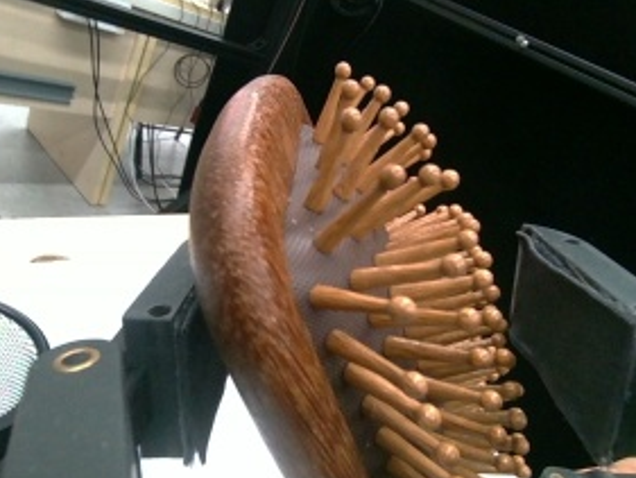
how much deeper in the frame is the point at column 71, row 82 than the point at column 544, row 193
Looks like 0.9 ft.

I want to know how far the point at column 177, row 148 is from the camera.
Roughly 6.3 ft from the viewpoint.

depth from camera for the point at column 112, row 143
I'd estimate 5.1 ft.

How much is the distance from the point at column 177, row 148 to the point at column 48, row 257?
Approximately 5.1 ft.

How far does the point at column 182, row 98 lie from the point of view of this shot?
The depth is 5.4 ft.

